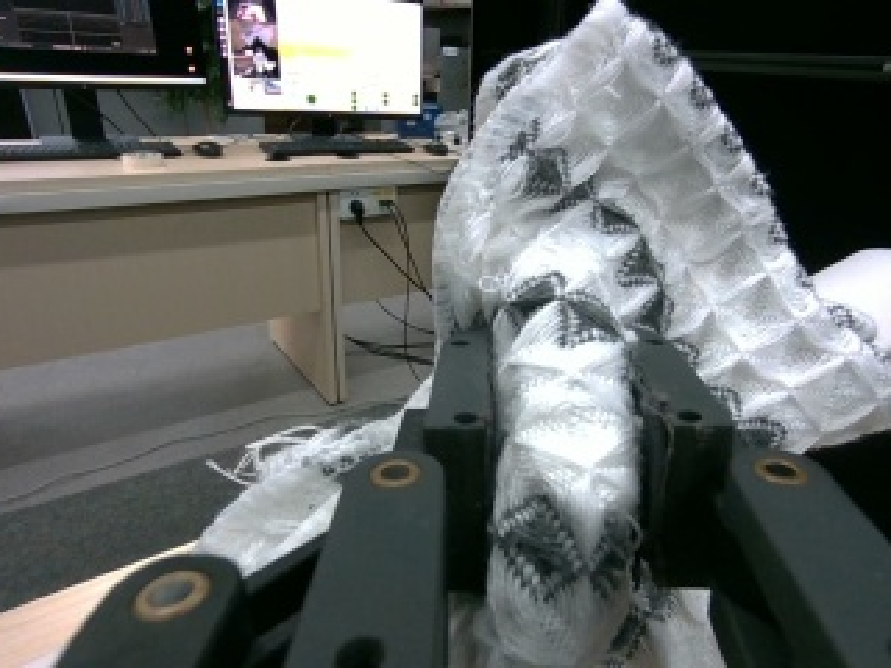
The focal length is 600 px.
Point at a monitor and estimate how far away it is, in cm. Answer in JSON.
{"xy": [321, 57], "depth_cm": 177.7}
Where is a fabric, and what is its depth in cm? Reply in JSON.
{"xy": [611, 232], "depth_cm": 11.5}
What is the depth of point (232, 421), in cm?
177.6
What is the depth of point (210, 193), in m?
1.410
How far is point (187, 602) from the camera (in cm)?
5.3
